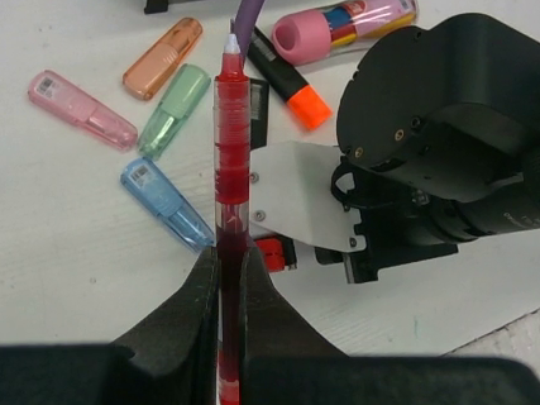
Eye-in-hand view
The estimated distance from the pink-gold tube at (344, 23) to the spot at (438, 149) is 0.27 m.
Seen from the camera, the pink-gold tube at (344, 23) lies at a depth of 0.41 m.
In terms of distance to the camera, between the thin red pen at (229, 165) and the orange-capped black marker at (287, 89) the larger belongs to the orange-capped black marker.
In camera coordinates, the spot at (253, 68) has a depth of 0.42 m.
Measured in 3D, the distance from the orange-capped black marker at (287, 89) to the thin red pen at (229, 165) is 0.30 m.
